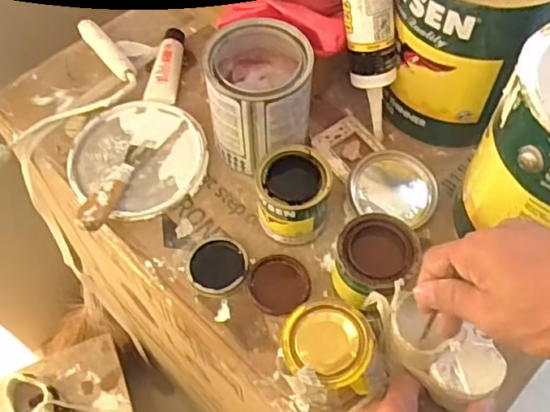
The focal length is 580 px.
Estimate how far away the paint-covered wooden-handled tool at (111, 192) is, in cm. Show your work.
Edges: (150, 143), (82, 227)
Physical span across the line of sight: about 11.4 cm
Apparent span = sqrt((150 - 82)^2 + (227 - 143)^2) = 108 px
Depth = focal length * physical span / apparent span = 580 * 11.4 / 108 = 61.2 cm
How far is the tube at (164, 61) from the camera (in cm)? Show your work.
Edges: (172, 27), (158, 102)
Physical span across the line of sight: about 9.1 cm
Apparent span = sqrt((172 - 158)^2 + (102 - 27)^2) = 76 px
Depth = focal length * physical span / apparent span = 580 * 9.1 / 76 = 69.4 cm
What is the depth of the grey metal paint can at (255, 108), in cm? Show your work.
Edges: (252, 18), (252, 175)
Physical span across the line of sight: about 16.3 cm
Apparent span = 175 - 18 = 157 px
Depth = focal length * physical span / apparent span = 580 * 16.3 / 157 = 60.2 cm
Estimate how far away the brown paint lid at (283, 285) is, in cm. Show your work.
Edges: (247, 284), (311, 284)
Physical span across the line of sight: about 6.2 cm
Apparent span = 311 - 247 = 64 px
Depth = focal length * physical span / apparent span = 580 * 6.2 / 64 = 56.2 cm
